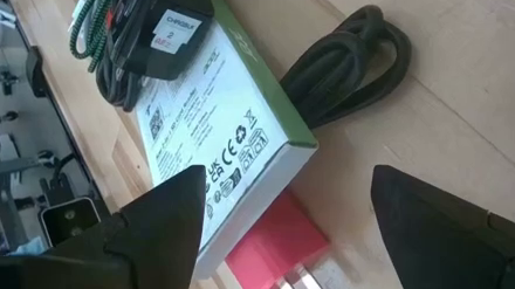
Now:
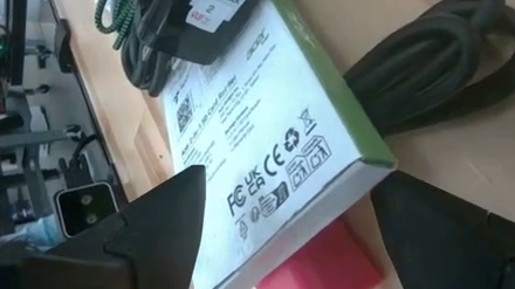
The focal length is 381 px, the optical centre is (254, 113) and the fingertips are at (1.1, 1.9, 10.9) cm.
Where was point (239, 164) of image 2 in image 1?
[203, 158]
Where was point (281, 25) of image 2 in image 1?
[228, 44]
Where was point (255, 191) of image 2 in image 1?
[217, 178]
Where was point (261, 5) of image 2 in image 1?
[212, 29]
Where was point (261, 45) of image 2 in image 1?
[214, 61]
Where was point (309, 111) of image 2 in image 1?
[251, 111]
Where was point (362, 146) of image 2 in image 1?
[289, 133]
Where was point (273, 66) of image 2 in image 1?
[224, 77]
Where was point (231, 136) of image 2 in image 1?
[195, 137]
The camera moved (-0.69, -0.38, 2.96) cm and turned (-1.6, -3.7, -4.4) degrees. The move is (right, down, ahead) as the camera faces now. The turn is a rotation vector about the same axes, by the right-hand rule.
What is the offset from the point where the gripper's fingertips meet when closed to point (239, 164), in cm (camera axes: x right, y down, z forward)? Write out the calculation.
In image 1: (203, 158)
Lens distortion: small
Corrected for the turn = (203, 158) rotated by (1.6, 3.7, 4.4) degrees = (225, 144)
Disparity in y = 144 − 164 = -20 px
Pixels from centre = 144 − 113 = 31 px
Depth = (focal length × move down − pixels from centre × move ahead) / disparity = (381 × (-0.38) − 31 × 2.96) / (-20) = (-144.78 − 91.76) / (-20) = -236.54 / (-20) = 11.8 cm
Right of the camera = (x − centre x) × depth / focal length = (239 − 254) × 11.8 / 381 = -0.5 cm
Down from the camera = (y − centre y) × depth / focal length = (164 − 113) × 11.8 / 381 = 1.6 cm
From the fingertips = (right, down, depth) − fingertips = (-0.5, 1.6, 11.8) − (1.1, 1.9, 10.9) = (-1.6, -0.3, 0.9) cm
Between the fingers? maybe
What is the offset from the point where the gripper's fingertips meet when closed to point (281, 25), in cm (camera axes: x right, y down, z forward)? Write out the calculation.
In image 1: (228, 44)
Lens distortion: small
Corrected for the turn = (228, 44) rotated by (1.6, 3.7, 4.4) degrees = (258, 32)
Disparity in x = 258 − 281 = -23 px
Pixels from centre = 258 − 254 = 4 px
Depth = (focal length × move right − pixels from centre × move ahead) / disparity = (381 × (-0.69) − 4 × 2.96) / (-23) = (-262.89 − 11.84) / (-23) = -274.73 / (-23) = 11.9 cm
Right of the camera = (x − centre x) × depth / focal length = (281 − 254) × 11.9 / 381 = 0.8 cm
Down from the camera = (y − centre y) × depth / focal length = (25 − 113) × 11.9 / 381 = -2.7 cm
From the fingertips = (right, down, depth) − fingertips = (0.8, -2.7, 11.9) − (1.1, 1.9, 10.9) = (-0.3, -4.6, 1.0) cm
Between the fingers? no
